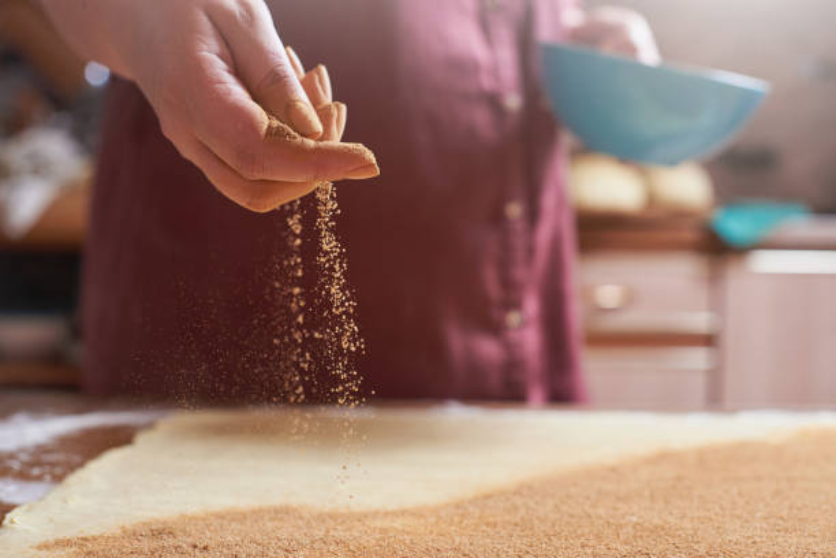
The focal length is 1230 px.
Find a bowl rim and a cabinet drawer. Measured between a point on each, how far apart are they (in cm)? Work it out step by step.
Bowl rim: at (671, 66), depth ~ 91.6 cm
Cabinet drawer: at (646, 293), depth ~ 170.7 cm
Gap across the image ~ 21.9 cm
Depth gap = 170.7 - 91.6 = 79.1 cm
Total distance = sqrt(gap across the image**2 + depth gap**2) = sqrt(21.9**2 + 79.1**2) = 82.1 cm
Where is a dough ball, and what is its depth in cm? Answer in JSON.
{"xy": [605, 185], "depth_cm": 171.7}
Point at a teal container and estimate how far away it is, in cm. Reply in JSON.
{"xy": [648, 104], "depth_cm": 92.0}
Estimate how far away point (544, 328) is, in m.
1.116
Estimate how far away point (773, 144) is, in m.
2.116
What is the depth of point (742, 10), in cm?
209.3
